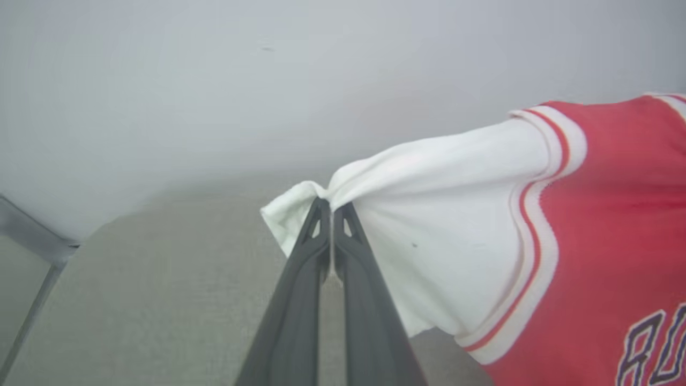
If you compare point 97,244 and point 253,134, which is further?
point 253,134

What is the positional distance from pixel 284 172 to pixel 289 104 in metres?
0.162

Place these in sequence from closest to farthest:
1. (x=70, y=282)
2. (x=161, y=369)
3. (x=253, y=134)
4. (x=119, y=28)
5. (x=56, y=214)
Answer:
(x=161, y=369)
(x=70, y=282)
(x=119, y=28)
(x=253, y=134)
(x=56, y=214)

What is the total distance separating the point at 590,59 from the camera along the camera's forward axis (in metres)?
0.389

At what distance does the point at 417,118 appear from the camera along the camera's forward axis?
46.3 cm

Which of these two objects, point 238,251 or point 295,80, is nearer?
point 238,251

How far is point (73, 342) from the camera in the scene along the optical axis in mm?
244

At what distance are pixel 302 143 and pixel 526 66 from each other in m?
0.391

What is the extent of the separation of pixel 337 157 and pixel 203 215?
0.875 feet

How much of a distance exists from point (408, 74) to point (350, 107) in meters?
0.105

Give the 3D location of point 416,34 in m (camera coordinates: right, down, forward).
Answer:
(0.105, -0.210, 0.363)

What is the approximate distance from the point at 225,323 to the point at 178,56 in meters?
0.369

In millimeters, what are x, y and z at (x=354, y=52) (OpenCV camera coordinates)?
(20, -192, 380)

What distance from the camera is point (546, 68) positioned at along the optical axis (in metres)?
0.399

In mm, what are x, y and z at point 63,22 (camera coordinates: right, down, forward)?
(-384, -225, 336)

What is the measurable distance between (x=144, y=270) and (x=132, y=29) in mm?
323

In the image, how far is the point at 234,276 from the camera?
0.289 meters

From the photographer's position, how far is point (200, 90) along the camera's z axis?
420 millimetres

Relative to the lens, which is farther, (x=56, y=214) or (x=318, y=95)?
(x=56, y=214)

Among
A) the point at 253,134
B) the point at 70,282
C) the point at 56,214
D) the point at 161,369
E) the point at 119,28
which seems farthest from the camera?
the point at 56,214

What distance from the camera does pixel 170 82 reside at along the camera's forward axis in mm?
408

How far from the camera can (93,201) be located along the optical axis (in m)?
0.610

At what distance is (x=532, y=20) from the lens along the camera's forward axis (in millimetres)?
349
